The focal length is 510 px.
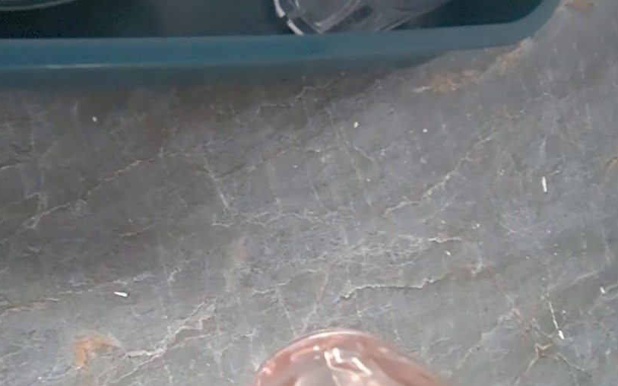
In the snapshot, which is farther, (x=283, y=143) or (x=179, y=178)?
(x=283, y=143)

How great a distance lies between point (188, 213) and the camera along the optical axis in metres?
0.231

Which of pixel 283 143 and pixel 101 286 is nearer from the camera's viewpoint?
pixel 101 286

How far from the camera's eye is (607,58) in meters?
0.410

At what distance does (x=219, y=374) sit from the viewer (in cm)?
22.7

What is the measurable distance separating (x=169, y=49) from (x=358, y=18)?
0.110 metres

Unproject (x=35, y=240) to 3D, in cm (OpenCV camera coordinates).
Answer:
(-11.3, 1.8, 19.3)

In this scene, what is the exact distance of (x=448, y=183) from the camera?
31.9 cm

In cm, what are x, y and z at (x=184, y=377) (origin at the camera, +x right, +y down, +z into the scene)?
(-5.7, 7.8, 21.7)

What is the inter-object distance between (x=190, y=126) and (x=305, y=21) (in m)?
0.075

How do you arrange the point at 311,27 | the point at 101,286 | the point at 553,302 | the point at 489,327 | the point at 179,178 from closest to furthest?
the point at 101,286, the point at 179,178, the point at 311,27, the point at 489,327, the point at 553,302

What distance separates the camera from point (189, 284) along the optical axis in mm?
226

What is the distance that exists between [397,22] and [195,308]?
14.8 centimetres

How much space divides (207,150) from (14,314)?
110mm

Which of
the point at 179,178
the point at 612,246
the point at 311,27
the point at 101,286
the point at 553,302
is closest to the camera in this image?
the point at 101,286

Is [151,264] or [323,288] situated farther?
[323,288]

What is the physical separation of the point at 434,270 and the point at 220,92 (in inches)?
5.97

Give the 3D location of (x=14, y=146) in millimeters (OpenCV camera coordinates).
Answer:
(-121, -19, 195)

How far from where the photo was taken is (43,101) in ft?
0.670

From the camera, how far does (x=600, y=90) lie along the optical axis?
0.401 metres

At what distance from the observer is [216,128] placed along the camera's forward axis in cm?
24.5

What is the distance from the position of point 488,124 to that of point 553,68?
0.231 feet

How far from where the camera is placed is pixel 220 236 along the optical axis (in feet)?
0.779
